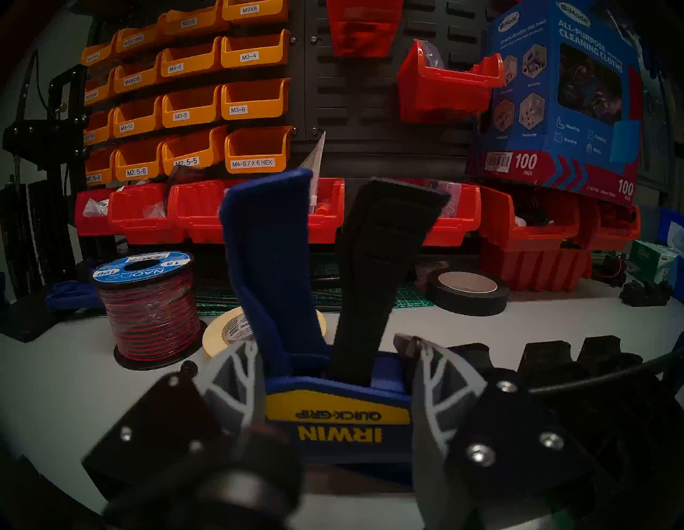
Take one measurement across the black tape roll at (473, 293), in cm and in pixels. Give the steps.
Physical size ≈ 10.1 cm
Edge pixels: (426, 289), (508, 295)
Size in pixels = √((508 - 426)² + (295 - 289)²) = 82 px
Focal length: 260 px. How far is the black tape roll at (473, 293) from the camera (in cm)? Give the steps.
Depth = focal length × physical size / size in pixels = 260 × 10.1 / 82 = 32.0 cm
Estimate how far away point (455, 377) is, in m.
0.082
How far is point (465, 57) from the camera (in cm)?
37.6
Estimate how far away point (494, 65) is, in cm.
25.8
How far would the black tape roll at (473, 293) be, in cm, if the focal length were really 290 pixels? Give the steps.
Depth = focal length × physical size / size in pixels = 290 × 10.1 / 82 = 35.7 cm
